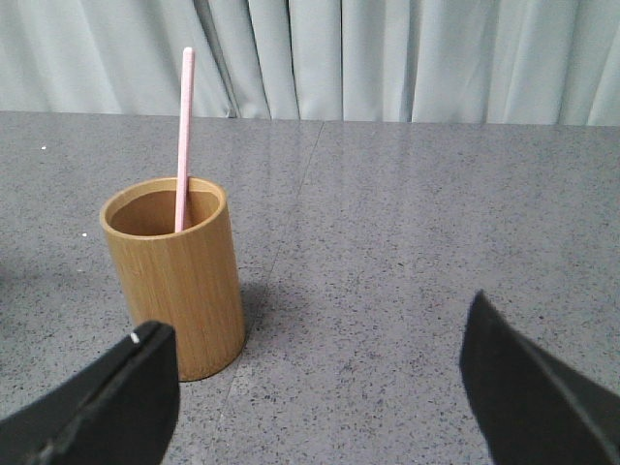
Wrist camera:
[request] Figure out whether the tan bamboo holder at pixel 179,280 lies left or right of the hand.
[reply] Looks like left.
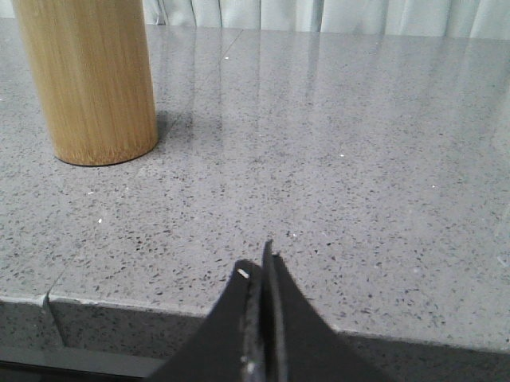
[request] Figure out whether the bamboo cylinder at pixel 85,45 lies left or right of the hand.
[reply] Looks like left.
